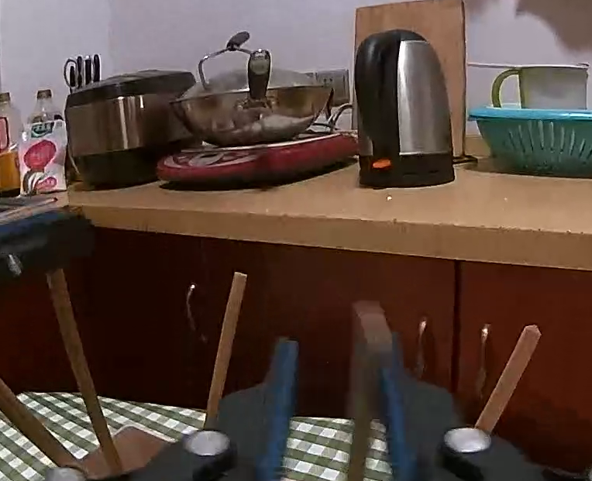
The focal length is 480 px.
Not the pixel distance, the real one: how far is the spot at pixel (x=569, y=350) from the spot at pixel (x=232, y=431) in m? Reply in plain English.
About 0.478 m, straight-line.

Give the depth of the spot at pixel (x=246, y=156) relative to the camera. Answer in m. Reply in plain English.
0.776 m or so.

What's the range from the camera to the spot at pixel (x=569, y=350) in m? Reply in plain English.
The depth is 0.445 m.

